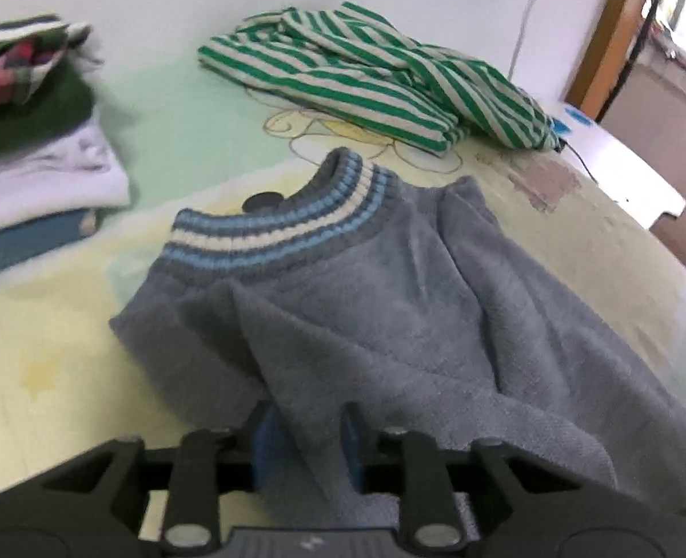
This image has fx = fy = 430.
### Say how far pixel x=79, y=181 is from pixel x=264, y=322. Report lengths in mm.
Just about 149 millimeters.

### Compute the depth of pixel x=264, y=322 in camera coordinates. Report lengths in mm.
Maybe 190 millimeters.

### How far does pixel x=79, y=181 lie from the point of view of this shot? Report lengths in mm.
I'd estimate 217 millimeters.

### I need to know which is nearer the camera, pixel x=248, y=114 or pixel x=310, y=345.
Pixel x=310, y=345, by the look of it.

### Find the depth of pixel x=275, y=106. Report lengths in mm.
Estimated at 397 millimeters.

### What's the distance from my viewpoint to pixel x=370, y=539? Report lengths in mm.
It's roughly 59 millimeters from the lens.

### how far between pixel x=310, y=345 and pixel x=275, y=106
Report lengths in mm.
Around 300 millimeters.

